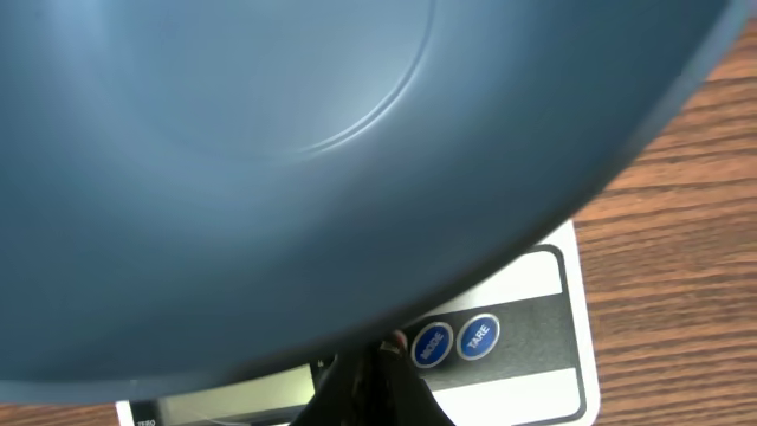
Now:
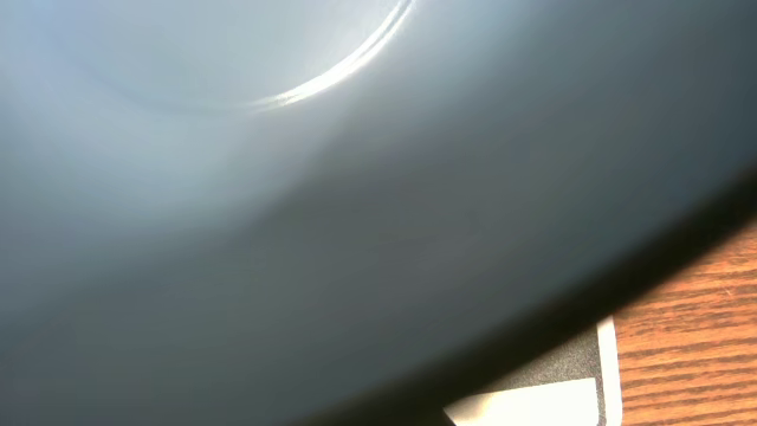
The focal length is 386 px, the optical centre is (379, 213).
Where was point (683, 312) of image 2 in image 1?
[653, 313]
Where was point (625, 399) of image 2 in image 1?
[604, 390]
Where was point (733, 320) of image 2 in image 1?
[696, 319]
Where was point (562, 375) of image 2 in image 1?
[546, 365]
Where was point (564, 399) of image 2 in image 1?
[549, 386]
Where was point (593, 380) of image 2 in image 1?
[573, 370]
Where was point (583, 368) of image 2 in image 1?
[564, 360]
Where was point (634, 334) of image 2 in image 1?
[612, 333]
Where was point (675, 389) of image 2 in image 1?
[650, 381]
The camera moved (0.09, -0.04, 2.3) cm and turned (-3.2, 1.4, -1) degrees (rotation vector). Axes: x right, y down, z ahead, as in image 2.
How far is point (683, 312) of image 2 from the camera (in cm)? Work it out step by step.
Match in image 1: (653, 313)
Lens distortion: small
Without the rotation = (653, 313) rotated by (3.2, -1.4, 1) degrees = (634, 293)
Shift in x = 634 − 683 = -49 px
Pixels from centre = 634 − 379 = 255 px
Depth = (focal length × move right − pixels from centre × move ahead) ÷ shift = (386 × 0.09 − 255 × 2.3) ÷ (-49) = (34.74 − 586.5) ÷ (-49) = -551.76 ÷ (-49) = 11.3 cm
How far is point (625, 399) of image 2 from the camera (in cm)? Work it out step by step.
Match in image 1: (604, 390)
Lens distortion: small
Without the rotation = (604, 390) rotated by (3.2, -1.4, 1) degrees = (584, 366)
Shift in x = 584 − 625 = -41 px
Pixels from centre = 584 − 379 = 205 px
Depth = (focal length × move right − pixels from centre × move ahead) ÷ shift = (386 × 0.09 − 205 × 2.3) ÷ (-41) = (34.74 − 471.5) ÷ (-41) = -436.76 ÷ (-41) = 10.7 cm
